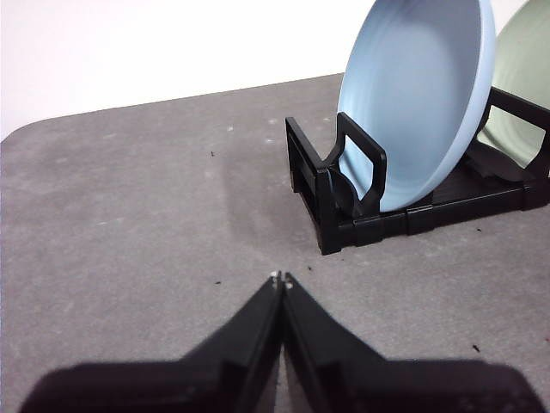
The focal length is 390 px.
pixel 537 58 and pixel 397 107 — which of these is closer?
pixel 397 107

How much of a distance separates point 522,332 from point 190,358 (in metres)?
0.231

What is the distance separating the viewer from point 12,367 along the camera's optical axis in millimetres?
255

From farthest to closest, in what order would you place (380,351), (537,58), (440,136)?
(537,58), (440,136), (380,351)

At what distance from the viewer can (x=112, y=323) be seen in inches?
10.90

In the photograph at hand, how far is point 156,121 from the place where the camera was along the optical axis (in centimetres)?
62.3

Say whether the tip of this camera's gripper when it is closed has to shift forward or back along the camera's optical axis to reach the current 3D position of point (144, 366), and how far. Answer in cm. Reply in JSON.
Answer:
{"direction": "back", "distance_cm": 7.6}

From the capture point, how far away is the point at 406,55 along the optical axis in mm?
346

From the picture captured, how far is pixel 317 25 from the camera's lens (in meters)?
0.697

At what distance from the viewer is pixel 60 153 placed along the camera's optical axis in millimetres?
551

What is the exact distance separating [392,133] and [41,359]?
0.324m

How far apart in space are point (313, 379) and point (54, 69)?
0.745 m

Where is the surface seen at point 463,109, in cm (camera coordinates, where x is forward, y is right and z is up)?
(25.6, 11.9, 6.3)

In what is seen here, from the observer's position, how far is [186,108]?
0.663 meters

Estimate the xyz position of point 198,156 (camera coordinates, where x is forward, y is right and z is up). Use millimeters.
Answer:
(497, -105, 65)

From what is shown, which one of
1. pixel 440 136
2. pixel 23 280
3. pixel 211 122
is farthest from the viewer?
pixel 211 122

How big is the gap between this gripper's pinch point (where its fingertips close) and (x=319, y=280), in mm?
164

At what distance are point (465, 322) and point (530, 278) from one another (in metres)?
0.066

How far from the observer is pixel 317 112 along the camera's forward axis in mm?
585

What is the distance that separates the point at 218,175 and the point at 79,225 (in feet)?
0.499

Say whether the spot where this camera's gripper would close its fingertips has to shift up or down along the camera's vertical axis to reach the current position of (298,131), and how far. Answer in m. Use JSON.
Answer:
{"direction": "up", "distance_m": 0.096}

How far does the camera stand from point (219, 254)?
12.95 inches

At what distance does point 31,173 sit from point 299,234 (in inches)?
14.95

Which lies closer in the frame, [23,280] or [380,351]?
[380,351]

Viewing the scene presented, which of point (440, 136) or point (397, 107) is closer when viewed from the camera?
point (440, 136)

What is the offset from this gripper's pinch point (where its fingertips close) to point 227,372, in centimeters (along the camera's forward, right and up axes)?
(-7.4, -0.8, 0.2)

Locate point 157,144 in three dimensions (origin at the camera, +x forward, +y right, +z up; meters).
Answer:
(0.543, -0.172, 0.088)
